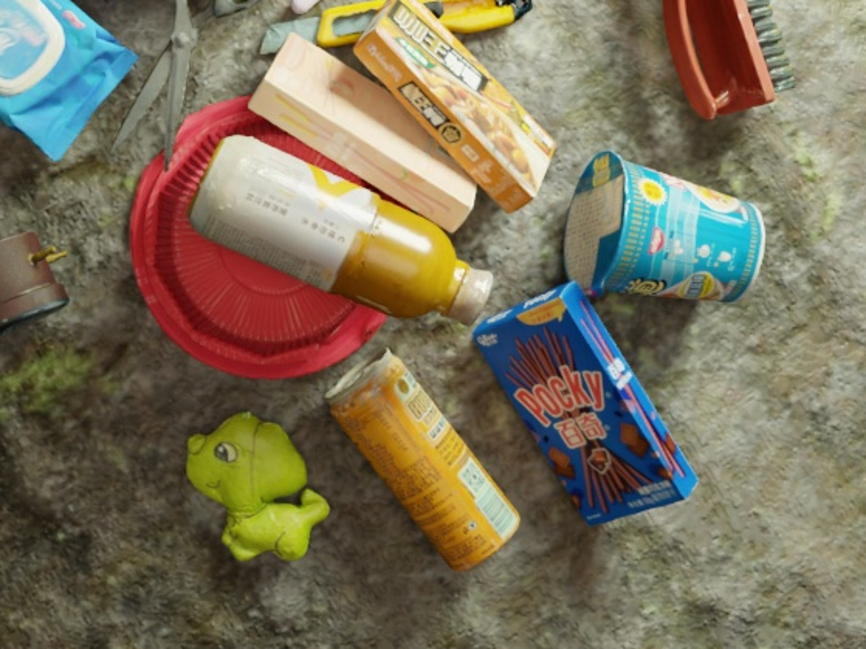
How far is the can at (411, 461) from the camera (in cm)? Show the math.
Edge pixels: (353, 369), (494, 552)
Actual span ~ 15.4 cm
Apparent span = sqrt((494 - 353)**2 + (552 - 369)**2) = 231 px
Focal length ~ 1420 px
Distance = focal length * actual span / apparent span = 1420 * 15.4 / 231 = 94.7 cm
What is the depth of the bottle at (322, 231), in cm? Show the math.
Edge pixels: (202, 177), (486, 300)
Actual span ~ 19.0 cm
Apparent span = sqrt((486 - 202)**2 + (300 - 177)**2) = 309 px
Distance = focal length * actual span / apparent span = 1420 * 19.0 / 309 = 87.3 cm
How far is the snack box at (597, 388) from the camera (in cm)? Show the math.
Edge pixels: (521, 301), (650, 509)
Actual span ~ 16.2 cm
Apparent span = sqrt((650 - 521)**2 + (509 - 301)**2) = 245 px
Distance = focal length * actual span / apparent span = 1420 * 16.2 / 245 = 93.9 cm
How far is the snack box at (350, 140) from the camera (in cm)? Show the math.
Edge pixels: (267, 68), (475, 198)
Actual span ~ 16.1 cm
Apparent span = sqrt((475 - 267)**2 + (198 - 68)**2) = 245 px
Distance = focal length * actual span / apparent span = 1420 * 16.1 / 245 = 93.3 cm
